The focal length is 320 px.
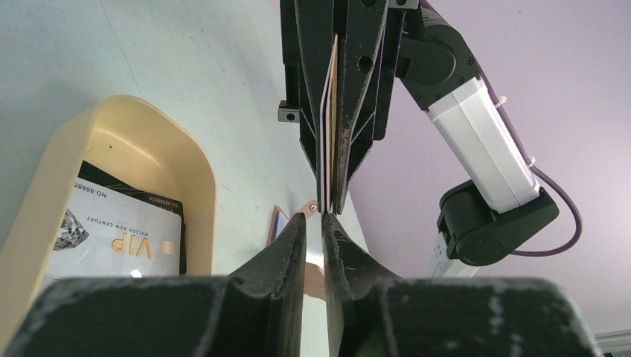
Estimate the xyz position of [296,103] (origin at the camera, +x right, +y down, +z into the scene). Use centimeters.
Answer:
(-1.5, -5.5, 22.9)

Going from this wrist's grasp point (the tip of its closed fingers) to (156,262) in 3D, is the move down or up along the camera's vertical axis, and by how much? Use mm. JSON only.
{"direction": "down", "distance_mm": 34}

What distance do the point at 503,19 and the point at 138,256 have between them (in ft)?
3.10

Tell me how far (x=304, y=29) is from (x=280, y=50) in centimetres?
58.0

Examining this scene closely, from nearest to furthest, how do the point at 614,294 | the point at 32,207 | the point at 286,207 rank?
the point at 32,207 → the point at 286,207 → the point at 614,294

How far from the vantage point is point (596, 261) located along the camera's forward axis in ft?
2.54

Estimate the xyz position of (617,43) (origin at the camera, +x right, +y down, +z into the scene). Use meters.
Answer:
(0.686, -0.312, 0.727)

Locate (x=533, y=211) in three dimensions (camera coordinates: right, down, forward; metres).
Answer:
(0.242, 0.035, 0.354)

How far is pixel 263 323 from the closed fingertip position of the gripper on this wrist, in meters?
0.10

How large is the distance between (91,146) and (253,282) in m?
0.19

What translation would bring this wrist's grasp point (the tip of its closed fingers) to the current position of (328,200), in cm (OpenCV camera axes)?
(0.7, -0.7, 1.6)

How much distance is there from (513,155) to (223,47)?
1.264 feet

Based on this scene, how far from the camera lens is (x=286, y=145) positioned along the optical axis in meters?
0.55

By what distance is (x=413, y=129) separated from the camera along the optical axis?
0.88 m

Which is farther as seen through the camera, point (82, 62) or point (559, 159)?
point (559, 159)

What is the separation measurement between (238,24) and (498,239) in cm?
49.5

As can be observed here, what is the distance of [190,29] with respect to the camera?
14.74 inches

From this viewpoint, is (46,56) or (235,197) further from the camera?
(235,197)

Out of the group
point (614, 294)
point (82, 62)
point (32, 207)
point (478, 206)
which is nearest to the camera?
point (32, 207)

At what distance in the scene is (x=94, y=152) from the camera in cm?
20.5

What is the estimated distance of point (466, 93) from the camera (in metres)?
0.28

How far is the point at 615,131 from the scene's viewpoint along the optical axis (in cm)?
74.1

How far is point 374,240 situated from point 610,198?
577 mm

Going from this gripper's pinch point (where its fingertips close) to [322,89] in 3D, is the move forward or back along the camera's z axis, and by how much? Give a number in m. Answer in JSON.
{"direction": "forward", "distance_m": 0.020}

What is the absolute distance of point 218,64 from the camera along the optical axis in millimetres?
414

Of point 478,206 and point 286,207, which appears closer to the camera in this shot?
point 478,206

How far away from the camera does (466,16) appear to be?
0.82m
